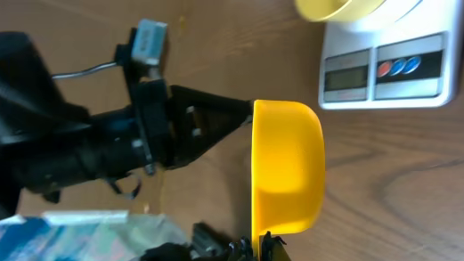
Longest visible extent of the bright yellow scoop seen at <288, 150>? Tell me briefly. Around 48 mm long.
distance from camera to the white scale? Tell me briefly. Around 284 mm.
